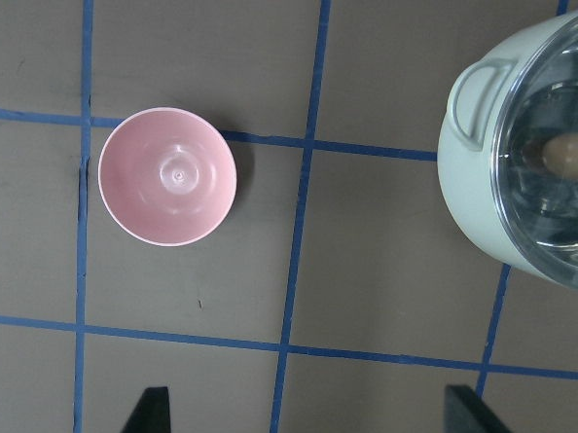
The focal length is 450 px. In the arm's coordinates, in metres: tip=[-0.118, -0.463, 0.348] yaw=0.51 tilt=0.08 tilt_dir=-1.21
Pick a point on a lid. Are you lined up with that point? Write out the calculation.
Lid: at (535, 141)
Going straight down, the gripper lands at: (284, 229)
Error right in the picture ≈ 0.243 m
Error up in the picture ≈ 0.092 m
Picture right, in the arm's axes = (cos(yaw), sin(yaw)) = (cos(0.51), sin(0.51)) = (0.873, 0.488)
Picture up, in the arm's axes = (-sin(yaw), cos(yaw)) = (-0.488, 0.873)
Move = error right × picture right + error up × picture up = 0.243 × (0.873, 0.488) + 0.092 × (-0.488, 0.873) = (0.167, 0.199) m
Target = tip + move = (-0.118, -0.463) + (0.167, 0.199) = (0.049, -0.264) m
Distance to move = √(0.167² + 0.199²) = 0.260 m
Lined up (within 0.02 m)? 0.260 ≥ 0.02, so no
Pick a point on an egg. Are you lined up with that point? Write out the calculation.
Egg: at (559, 155)
Going straight down, the gripper lands at: (284, 229)
Error right in the picture ≈ 0.263 m
Error up in the picture ≈ 0.079 m
Picture right, in the arm's axes = (cos(yaw), sin(yaw)) = (cos(0.51), sin(0.51)) = (0.873, 0.488)
Picture up, in the arm's axes = (-sin(yaw), cos(yaw)) = (-0.488, 0.873)
Move = error right × picture right + error up × picture up = 0.263 × (0.873, 0.488) + 0.079 × (-0.488, 0.873) = (0.191, 0.197) m
Target = tip + move = (-0.118, -0.463) + (0.191, 0.197) = (0.073, -0.266) m
Distance to move = √(0.191² + 0.197²) = 0.274 m
Lined up (within 0.02 m)? 0.274 ≥ 0.02, so no
